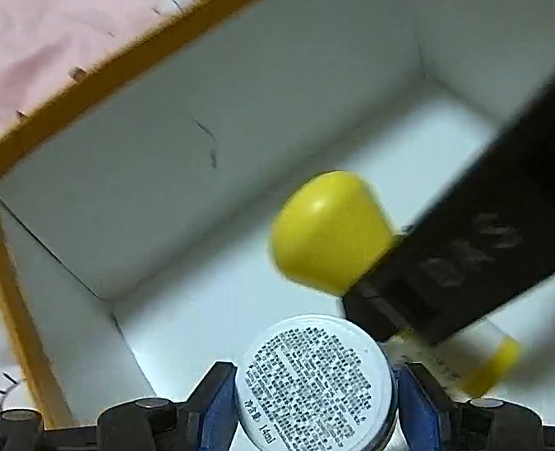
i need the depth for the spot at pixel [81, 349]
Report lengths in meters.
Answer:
around 0.205 meters
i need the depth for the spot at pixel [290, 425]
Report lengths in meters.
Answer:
around 0.132 meters
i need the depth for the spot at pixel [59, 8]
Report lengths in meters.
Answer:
around 0.467 meters
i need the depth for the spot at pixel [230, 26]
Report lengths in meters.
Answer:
around 0.239 meters
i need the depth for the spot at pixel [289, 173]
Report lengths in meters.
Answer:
around 0.304 meters
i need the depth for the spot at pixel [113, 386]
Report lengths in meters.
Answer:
around 0.209 meters
